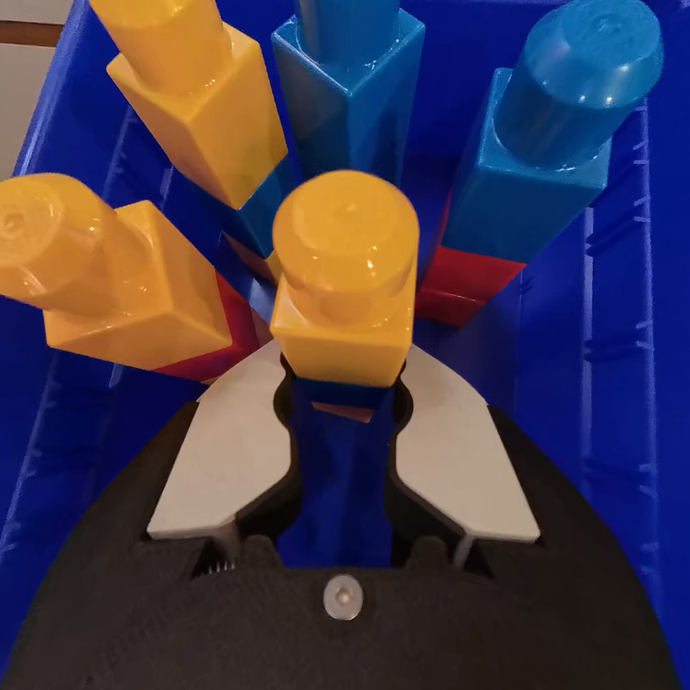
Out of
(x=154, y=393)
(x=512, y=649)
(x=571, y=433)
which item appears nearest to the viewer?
(x=512, y=649)

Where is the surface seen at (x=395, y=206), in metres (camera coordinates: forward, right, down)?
(0.065, 0.009, -0.026)

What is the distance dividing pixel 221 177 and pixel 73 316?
63mm

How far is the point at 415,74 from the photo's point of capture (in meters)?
0.107

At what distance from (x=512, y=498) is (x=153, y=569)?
6.8 centimetres

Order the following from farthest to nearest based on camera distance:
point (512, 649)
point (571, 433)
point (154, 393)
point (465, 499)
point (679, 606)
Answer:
point (154, 393)
point (571, 433)
point (679, 606)
point (465, 499)
point (512, 649)

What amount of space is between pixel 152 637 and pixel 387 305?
66mm

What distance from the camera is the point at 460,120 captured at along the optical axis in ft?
0.645

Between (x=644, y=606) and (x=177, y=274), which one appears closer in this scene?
(x=644, y=606)

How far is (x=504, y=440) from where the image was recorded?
0.268 feet

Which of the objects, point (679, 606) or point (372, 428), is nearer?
point (679, 606)

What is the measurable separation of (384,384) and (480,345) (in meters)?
0.104

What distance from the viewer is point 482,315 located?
7.61 inches

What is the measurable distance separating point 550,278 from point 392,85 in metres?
0.119

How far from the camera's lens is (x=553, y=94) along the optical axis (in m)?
0.070

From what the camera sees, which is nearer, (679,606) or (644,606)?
(644,606)

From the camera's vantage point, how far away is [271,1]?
158 millimetres

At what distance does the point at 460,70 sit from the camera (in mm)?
174

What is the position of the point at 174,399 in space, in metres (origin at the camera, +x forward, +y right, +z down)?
(0.175, -0.089, 0.029)

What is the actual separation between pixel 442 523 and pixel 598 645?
0.026m

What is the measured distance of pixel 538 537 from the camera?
6.1cm

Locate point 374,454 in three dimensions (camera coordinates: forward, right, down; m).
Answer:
(0.177, 0.016, 0.059)

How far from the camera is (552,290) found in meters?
0.166
